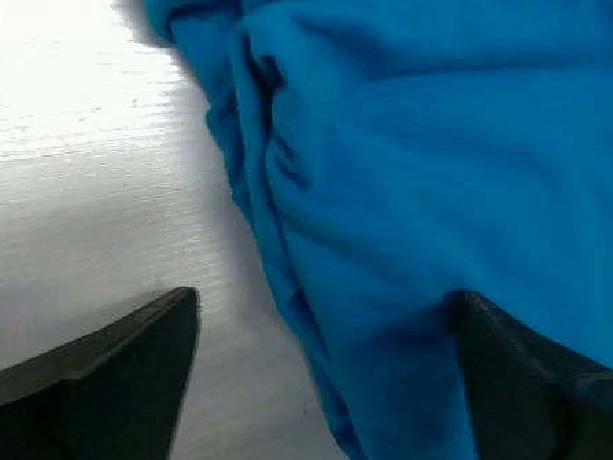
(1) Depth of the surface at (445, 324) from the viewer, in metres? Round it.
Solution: 0.15 metres
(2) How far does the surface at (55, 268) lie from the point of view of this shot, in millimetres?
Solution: 152 millimetres
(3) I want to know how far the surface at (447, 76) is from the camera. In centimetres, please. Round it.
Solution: 15 centimetres
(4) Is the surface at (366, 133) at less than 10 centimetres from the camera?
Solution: nope
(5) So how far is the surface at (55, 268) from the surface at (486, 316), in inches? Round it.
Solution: 5 inches
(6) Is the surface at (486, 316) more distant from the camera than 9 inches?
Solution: nope
